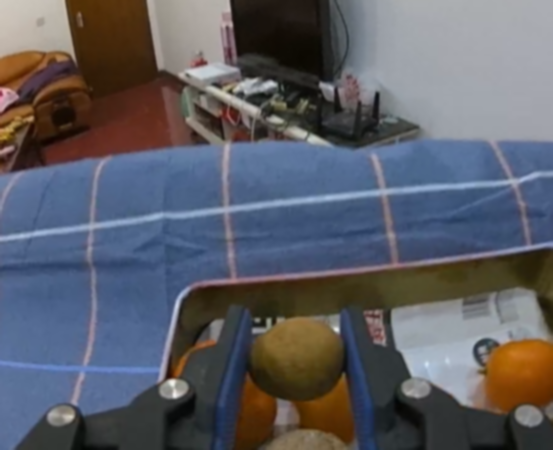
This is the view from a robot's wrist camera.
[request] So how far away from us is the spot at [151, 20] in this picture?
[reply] About 3663 millimetres.
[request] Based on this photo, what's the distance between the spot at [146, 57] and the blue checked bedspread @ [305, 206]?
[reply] About 4357 millimetres.
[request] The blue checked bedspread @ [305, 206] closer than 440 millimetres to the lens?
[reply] Yes.
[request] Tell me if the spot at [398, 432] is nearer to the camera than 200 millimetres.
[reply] Yes.
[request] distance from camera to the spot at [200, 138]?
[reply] About 2396 millimetres.
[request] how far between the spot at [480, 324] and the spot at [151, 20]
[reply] About 4467 millimetres.
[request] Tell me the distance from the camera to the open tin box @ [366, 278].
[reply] About 171 millimetres.
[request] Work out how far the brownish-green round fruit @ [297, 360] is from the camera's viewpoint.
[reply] About 99 millimetres.
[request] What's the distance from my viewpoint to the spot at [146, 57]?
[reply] About 3836 millimetres.
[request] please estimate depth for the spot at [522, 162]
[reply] About 212 millimetres.
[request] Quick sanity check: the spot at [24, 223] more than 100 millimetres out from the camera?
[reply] Yes.
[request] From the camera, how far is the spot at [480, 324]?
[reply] About 180 millimetres.
